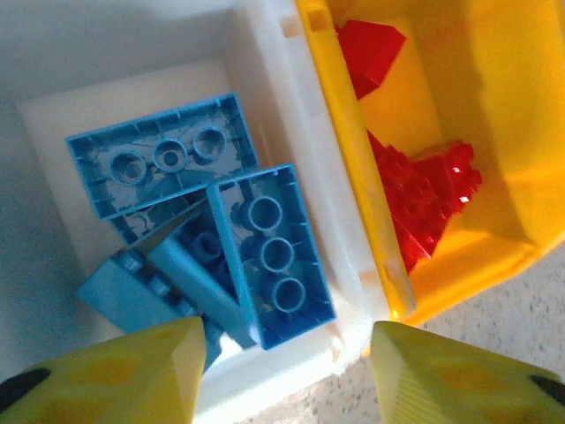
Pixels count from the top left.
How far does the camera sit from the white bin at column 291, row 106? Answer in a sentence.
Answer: Looking through the camera, the white bin at column 291, row 106 is about 118 mm away.
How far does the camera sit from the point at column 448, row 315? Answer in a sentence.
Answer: Looking through the camera, the point at column 448, row 315 is about 226 mm away.
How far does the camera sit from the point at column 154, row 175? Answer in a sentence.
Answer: Looking through the camera, the point at column 154, row 175 is about 130 mm away.
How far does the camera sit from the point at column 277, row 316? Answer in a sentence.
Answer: Looking through the camera, the point at column 277, row 316 is about 129 mm away.
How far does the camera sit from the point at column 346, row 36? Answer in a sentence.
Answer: Looking through the camera, the point at column 346, row 36 is about 178 mm away.
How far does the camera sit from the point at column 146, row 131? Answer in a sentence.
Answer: Looking through the camera, the point at column 146, row 131 is about 126 mm away.
